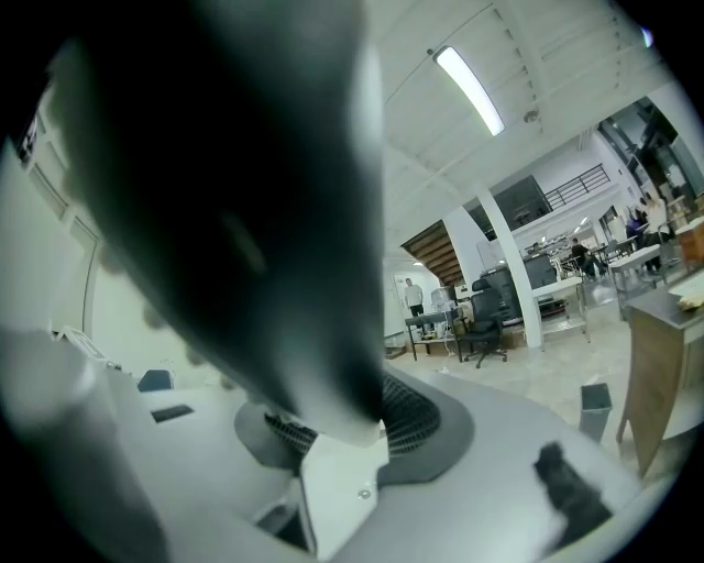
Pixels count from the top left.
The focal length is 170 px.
Need to know how much deeper the spot at (458, 289) is than the spot at (398, 197). In feet, please. Answer: 2.8 ft
Distance of the spot at (495, 287) from the lens (feet)? Answer: 7.6 ft
Estimate depth: the spot at (506, 282). In feet, please. Answer: 7.6 ft
Could you figure out which of the spot at (447, 144) and the spot at (391, 207) is farther away? Answer: the spot at (391, 207)
Please tell me the depth of the spot at (495, 289) as seen from the camera. In feet, please. Answer: 7.2 ft
Say how far the spot at (495, 289) is from the spot at (506, 282). In feet, please. Answer: 1.4 ft
Based on this photo, what's the distance between the spot at (458, 289) and the spot at (447, 144) (feet)? Answer: 10.1 ft
